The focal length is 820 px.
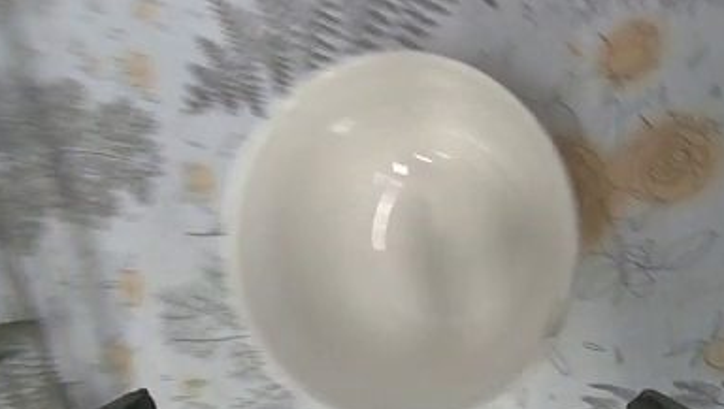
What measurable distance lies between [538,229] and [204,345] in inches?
6.15

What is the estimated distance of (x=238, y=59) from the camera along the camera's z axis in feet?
1.146

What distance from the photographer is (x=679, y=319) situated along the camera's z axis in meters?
0.269

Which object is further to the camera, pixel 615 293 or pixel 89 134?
pixel 89 134

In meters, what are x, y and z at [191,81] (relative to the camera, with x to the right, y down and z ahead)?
(-0.072, -0.051, 0.360)

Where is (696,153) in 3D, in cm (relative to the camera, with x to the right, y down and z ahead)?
(11.1, -1.7, 26.9)

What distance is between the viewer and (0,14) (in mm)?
410

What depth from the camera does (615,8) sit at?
11.11 inches

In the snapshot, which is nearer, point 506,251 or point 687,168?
point 687,168

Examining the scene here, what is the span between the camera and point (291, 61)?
338mm

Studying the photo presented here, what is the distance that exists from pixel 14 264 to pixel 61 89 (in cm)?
9.0

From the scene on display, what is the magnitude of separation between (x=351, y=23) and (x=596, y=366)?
0.524ft

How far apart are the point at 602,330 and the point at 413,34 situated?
13.0cm

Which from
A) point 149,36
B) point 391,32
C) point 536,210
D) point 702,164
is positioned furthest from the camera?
point 149,36

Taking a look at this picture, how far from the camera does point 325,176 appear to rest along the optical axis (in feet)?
0.949

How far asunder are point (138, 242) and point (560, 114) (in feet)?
0.641

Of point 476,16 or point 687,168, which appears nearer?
point 687,168

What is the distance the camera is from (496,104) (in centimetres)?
23.9

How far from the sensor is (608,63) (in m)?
0.283

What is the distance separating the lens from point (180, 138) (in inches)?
14.26

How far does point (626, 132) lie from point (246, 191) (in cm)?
13.0

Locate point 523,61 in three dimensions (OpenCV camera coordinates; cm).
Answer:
(5.8, -5.0, 29.6)

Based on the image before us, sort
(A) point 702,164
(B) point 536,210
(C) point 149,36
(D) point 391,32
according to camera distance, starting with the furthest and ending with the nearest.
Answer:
(C) point 149,36
(D) point 391,32
(B) point 536,210
(A) point 702,164
